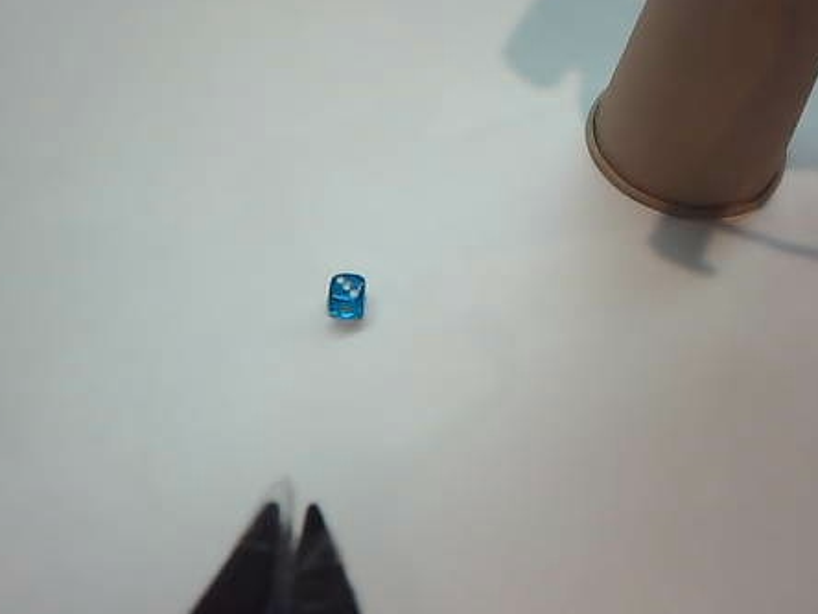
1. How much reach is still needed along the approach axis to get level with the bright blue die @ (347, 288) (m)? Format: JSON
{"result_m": 0.158}
